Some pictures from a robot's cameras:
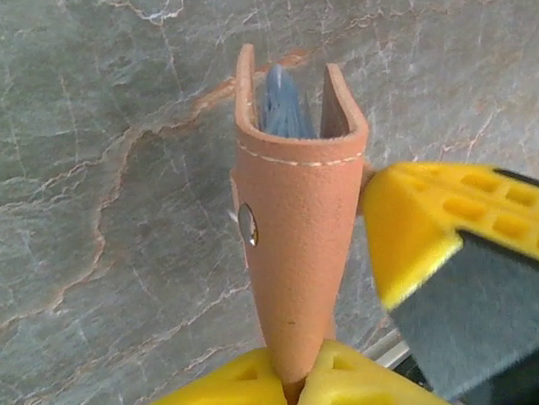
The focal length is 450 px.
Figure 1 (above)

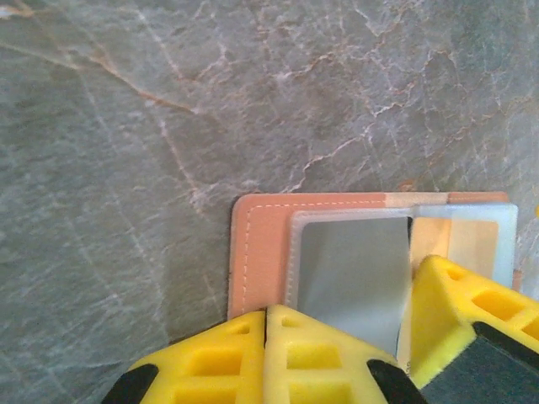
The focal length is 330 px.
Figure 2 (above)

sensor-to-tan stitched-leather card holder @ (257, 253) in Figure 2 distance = 9.0 cm
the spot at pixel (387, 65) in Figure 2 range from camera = 11.1 cm
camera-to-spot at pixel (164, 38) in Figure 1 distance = 13.1 cm
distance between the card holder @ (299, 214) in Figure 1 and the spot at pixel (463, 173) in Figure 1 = 9.4 cm
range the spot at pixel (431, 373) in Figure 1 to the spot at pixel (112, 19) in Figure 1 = 13.0 cm
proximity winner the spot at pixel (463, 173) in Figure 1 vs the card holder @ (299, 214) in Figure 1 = the card holder @ (299, 214) in Figure 1
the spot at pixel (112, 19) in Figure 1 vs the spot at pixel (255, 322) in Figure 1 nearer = the spot at pixel (112, 19) in Figure 1
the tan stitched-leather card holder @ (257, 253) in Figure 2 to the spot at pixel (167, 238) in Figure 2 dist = 2.5 cm
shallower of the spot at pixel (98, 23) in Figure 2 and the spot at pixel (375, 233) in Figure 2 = the spot at pixel (98, 23) in Figure 2
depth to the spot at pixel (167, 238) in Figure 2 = 7.8 cm
